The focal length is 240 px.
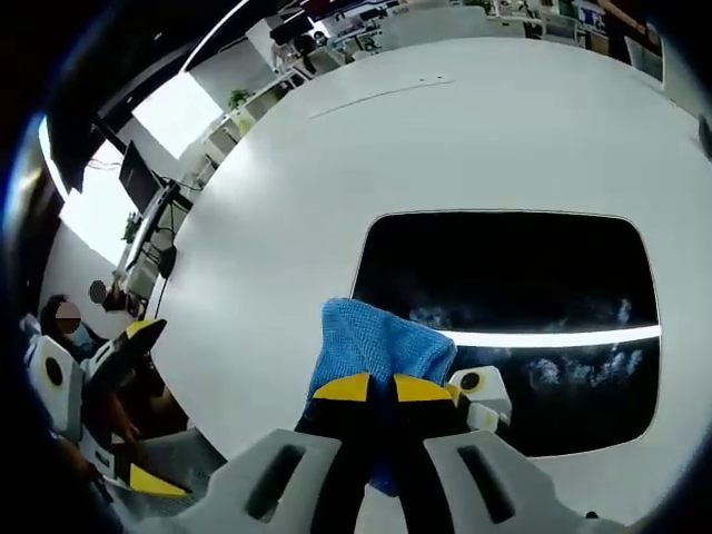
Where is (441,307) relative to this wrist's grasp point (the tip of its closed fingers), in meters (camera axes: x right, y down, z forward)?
(0.033, -0.033, 0.011)

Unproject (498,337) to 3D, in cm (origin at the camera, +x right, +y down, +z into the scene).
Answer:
(7.4, 3.8, 11.5)

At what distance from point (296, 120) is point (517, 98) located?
491mm

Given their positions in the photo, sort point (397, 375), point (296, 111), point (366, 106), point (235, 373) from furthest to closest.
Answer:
point (296, 111), point (366, 106), point (235, 373), point (397, 375)

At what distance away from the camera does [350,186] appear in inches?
9.45

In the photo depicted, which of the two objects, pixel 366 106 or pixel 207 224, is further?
pixel 207 224

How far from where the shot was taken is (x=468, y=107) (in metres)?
0.24

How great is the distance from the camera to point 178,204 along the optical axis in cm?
69.7

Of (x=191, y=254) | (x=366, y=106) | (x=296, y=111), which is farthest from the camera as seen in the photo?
(x=296, y=111)

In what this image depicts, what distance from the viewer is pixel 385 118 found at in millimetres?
294

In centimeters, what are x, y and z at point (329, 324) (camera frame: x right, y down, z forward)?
(-2.2, 3.0, 13.0)

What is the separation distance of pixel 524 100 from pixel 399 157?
0.22 metres

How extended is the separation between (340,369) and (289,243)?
0.16 m

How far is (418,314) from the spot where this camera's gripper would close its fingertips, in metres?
0.04

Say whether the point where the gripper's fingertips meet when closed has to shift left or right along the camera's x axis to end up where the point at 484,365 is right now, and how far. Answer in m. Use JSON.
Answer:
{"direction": "right", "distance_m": 0.053}

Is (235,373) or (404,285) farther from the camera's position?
(235,373)

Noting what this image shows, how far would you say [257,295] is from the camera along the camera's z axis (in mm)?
224

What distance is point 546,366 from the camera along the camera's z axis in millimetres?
94

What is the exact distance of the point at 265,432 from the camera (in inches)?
5.85

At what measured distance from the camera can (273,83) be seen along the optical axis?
271.2cm

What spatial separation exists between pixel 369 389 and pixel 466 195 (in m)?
0.16

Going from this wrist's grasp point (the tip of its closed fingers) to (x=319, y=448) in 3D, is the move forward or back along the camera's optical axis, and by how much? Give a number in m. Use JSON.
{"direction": "back", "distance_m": 0.075}

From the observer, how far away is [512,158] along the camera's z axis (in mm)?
172

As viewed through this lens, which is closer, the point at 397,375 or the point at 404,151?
the point at 397,375

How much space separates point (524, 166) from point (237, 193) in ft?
1.53

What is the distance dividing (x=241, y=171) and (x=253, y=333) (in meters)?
0.43

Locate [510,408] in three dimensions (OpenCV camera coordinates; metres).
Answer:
(0.075, 0.073, 0.091)
